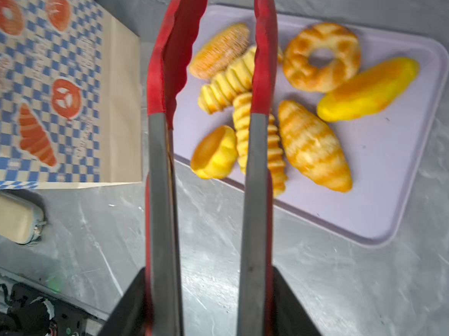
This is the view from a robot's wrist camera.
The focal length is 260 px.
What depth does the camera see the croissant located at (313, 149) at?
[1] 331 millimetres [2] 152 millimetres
1
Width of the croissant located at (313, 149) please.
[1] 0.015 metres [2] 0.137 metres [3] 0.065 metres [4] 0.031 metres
3
